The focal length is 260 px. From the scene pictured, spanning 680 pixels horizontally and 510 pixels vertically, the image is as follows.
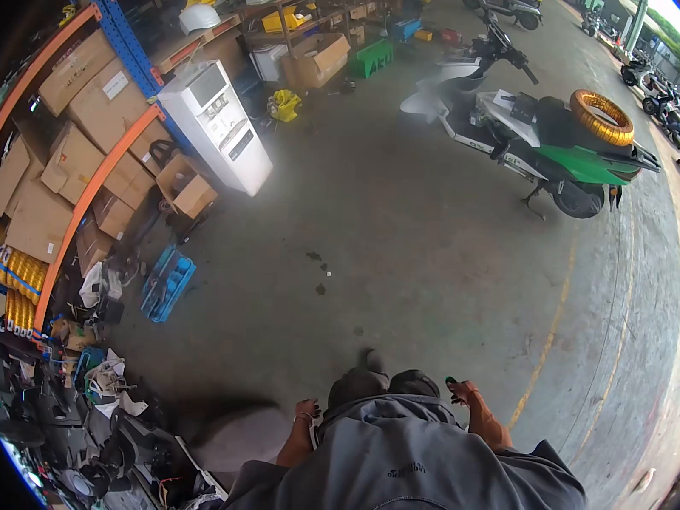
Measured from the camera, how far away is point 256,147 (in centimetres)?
164.2

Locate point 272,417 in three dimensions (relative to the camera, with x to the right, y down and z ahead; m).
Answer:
(-0.385, 0.896, 1.219)

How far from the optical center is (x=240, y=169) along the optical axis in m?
1.624

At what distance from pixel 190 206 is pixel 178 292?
2.158 ft

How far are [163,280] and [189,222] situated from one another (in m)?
0.567

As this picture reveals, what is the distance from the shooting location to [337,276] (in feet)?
5.145

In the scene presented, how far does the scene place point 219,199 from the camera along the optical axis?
1.936m

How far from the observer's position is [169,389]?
4.613 feet

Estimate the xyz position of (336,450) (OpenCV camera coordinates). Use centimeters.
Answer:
(-0.9, 26.7, 28.6)

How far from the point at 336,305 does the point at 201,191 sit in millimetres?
1298

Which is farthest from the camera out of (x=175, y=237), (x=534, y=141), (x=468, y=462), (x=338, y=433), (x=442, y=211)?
(x=175, y=237)

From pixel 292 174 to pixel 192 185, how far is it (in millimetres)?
787

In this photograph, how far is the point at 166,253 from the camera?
62.84 inches

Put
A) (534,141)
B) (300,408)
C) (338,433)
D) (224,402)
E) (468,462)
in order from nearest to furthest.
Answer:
(468,462) → (338,433) → (300,408) → (534,141) → (224,402)

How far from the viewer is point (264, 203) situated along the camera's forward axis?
6.167 ft

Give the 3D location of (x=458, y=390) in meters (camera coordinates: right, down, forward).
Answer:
(0.344, 0.403, 0.642)

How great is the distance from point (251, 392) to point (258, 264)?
2.771 ft

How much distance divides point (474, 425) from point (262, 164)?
192.5cm

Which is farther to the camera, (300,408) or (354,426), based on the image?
(300,408)

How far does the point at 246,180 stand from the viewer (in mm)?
1736

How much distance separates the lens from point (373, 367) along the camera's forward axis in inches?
53.94

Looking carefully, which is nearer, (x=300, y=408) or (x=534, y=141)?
(x=300, y=408)
